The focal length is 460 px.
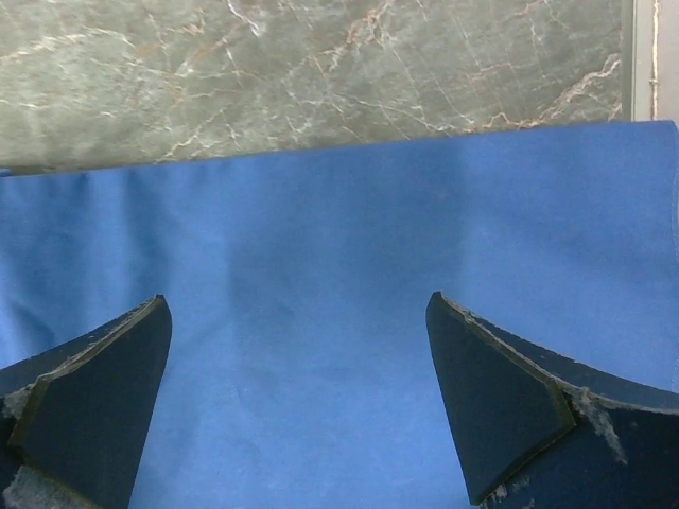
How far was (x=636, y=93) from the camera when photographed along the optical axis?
0.644 ft

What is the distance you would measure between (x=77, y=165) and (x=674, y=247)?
0.247 meters

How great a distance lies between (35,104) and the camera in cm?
17.3

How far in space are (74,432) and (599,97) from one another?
0.706 ft

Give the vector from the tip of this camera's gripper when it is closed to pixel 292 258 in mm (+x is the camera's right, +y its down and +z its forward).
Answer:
(-6, -16, 40)

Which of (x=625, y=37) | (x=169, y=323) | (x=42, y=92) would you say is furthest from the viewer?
(x=625, y=37)

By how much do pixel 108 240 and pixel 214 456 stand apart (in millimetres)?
103

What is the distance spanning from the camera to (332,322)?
0.632 feet

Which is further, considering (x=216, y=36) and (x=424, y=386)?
(x=424, y=386)

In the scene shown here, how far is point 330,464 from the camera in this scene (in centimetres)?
19.9

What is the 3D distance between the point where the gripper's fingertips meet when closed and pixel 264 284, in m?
0.044

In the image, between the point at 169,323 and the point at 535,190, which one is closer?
the point at 169,323

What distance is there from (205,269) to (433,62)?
124mm

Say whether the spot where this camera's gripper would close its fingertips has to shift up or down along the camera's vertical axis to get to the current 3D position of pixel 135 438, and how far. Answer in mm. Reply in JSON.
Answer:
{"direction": "down", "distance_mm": 30}

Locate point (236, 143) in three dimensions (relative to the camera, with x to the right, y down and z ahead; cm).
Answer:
(-4.2, -4.5, 18.2)

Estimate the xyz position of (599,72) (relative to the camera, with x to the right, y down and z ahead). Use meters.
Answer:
(0.105, -0.074, 0.193)

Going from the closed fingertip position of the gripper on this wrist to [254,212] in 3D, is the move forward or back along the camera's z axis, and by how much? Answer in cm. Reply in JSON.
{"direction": "forward", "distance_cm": 3.6}

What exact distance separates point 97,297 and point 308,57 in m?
0.130

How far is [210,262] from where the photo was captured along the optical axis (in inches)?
7.30

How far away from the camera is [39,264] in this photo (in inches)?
7.04

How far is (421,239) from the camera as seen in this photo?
192 mm

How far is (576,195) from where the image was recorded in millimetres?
194

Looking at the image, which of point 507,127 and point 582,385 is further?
point 507,127

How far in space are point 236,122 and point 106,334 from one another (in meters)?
0.107

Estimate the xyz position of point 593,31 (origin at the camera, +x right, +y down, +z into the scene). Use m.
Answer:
(0.101, -0.089, 0.191)

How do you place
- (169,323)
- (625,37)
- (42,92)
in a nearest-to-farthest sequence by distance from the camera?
1. (169,323)
2. (42,92)
3. (625,37)

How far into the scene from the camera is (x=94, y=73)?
6.83 inches
